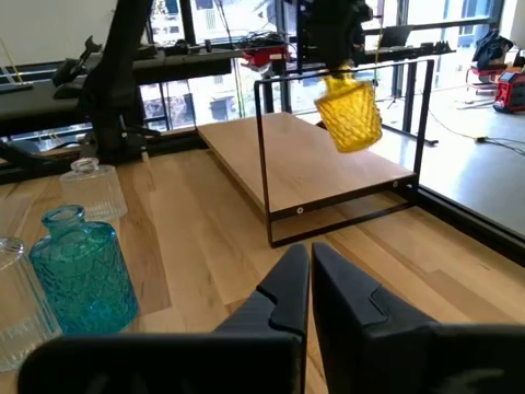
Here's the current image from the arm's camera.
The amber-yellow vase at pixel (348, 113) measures 6.5 centimeters across.
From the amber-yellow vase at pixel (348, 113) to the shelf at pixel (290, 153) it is 12.9 centimeters.
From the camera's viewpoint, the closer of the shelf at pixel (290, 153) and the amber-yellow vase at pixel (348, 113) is the amber-yellow vase.
